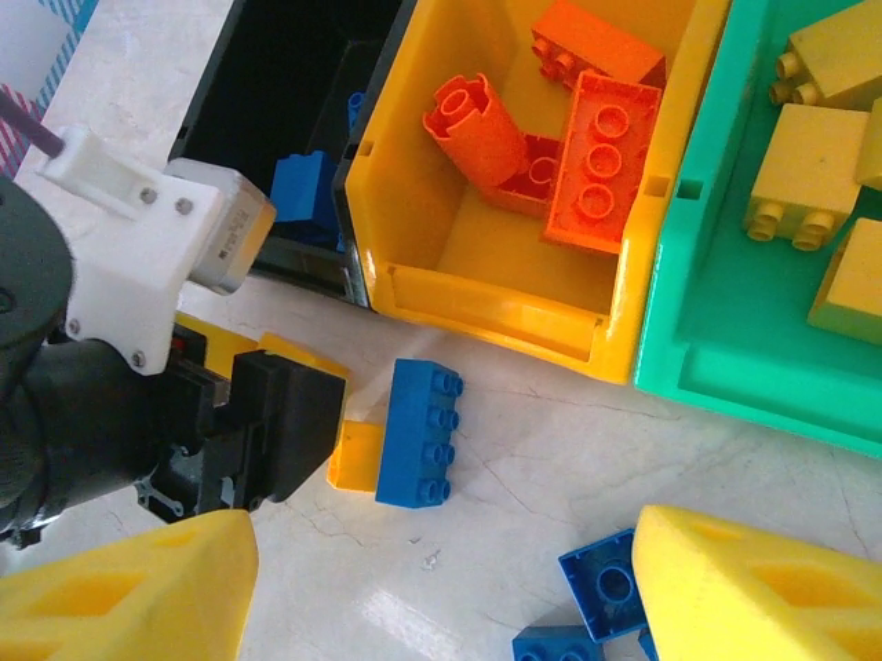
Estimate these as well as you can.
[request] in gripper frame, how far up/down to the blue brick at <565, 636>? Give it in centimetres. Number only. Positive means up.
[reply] -12.2
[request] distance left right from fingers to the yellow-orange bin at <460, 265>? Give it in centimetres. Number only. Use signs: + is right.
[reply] +1.1
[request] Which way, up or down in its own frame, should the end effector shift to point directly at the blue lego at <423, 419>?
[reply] down
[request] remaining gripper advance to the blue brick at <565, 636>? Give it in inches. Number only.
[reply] 2.6
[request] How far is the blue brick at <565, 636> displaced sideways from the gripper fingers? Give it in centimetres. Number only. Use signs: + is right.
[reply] +4.8
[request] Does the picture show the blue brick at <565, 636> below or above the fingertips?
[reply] below
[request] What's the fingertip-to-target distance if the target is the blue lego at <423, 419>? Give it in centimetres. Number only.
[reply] 14.3
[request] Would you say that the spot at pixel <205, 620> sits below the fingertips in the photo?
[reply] yes
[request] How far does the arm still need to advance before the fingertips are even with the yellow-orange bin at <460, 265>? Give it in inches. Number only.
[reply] 7.6
